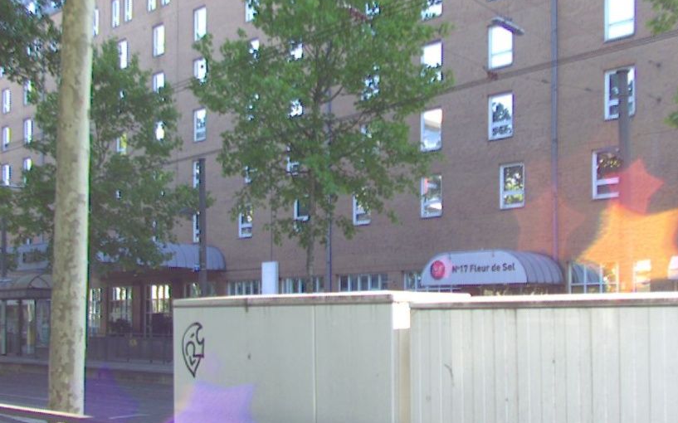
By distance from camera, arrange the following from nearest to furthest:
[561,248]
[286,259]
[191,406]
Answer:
[191,406] → [561,248] → [286,259]

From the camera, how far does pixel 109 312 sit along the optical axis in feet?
169

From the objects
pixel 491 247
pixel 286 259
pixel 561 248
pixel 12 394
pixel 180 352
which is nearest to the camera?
pixel 180 352

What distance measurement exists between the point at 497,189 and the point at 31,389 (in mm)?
19530

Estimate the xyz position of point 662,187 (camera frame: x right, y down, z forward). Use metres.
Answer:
(11.01, -0.76, 28.75)

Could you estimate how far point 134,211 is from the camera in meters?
30.4

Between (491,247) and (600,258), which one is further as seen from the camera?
(491,247)

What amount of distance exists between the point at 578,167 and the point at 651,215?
333 cm

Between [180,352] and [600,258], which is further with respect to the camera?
[600,258]

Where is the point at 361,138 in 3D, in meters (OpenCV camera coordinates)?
(0.52, -1.67, 20.06)

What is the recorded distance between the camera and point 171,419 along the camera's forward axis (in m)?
13.6

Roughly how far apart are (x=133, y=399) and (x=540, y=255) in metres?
18.4

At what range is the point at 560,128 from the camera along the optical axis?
31662mm

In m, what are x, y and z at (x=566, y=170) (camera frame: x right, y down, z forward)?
(8.40, -1.42, 31.25)

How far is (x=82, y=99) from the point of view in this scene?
4.28 m

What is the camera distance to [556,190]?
103 ft

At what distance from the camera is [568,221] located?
102 ft

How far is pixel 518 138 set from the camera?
32.7m

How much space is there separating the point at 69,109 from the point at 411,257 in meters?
31.8

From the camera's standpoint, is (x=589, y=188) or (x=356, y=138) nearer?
(x=356, y=138)

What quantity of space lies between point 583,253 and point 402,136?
1323 centimetres

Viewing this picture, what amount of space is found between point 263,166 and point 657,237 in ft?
49.1

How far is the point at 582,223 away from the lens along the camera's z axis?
100 feet
